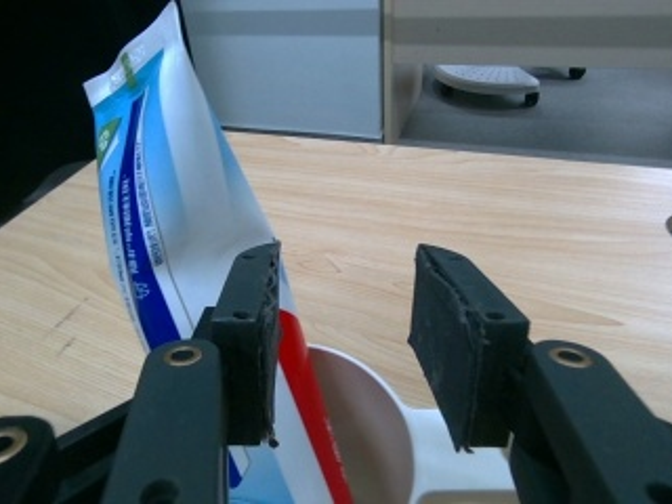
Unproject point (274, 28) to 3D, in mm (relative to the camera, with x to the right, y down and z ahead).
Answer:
(-195, -701, 1416)

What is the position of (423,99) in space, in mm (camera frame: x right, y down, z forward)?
(361, -635, 1926)

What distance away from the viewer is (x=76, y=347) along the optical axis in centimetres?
28.3

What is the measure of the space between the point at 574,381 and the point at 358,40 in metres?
1.470

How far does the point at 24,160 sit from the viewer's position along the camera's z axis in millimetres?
1294

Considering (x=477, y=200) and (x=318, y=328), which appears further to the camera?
(x=477, y=200)

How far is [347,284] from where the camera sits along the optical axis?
0.310 metres

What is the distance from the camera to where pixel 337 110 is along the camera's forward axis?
1.543 m

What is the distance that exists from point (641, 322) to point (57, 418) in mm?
337

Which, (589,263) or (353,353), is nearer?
(353,353)

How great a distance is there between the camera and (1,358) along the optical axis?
280 millimetres

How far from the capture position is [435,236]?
0.344 meters

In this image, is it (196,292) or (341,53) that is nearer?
(196,292)

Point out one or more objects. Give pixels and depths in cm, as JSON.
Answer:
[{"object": "tube", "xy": [166, 198], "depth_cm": 11.7}]

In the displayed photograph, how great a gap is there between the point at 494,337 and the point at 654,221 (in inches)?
13.25

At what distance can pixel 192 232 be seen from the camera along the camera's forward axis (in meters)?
0.120

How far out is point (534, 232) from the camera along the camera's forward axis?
0.340 m

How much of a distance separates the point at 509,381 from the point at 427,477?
0.184 feet
